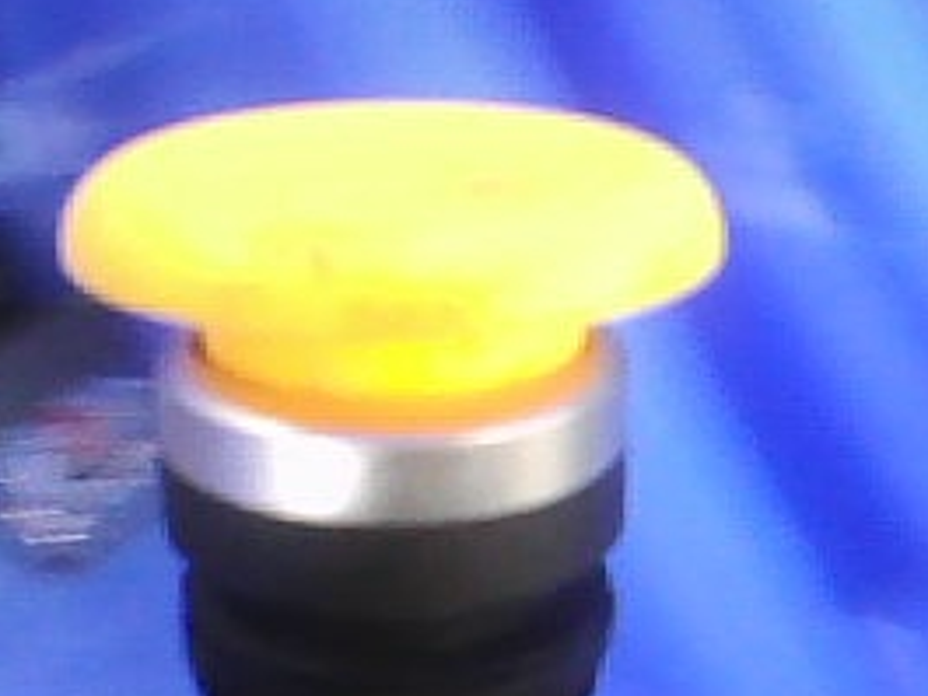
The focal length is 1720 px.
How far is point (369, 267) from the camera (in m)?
0.098
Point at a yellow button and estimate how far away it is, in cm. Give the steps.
Pixel: (376, 264)
Edges: (64, 260), (719, 260)
Span in the image = 719 - 64 = 655 px
Actual span ≈ 4.1 cm
Distance = focal length · actual span / span in the image = 1720 · 4.1 / 655 = 10.8 cm
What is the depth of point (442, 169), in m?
0.110
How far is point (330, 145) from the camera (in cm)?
11.4
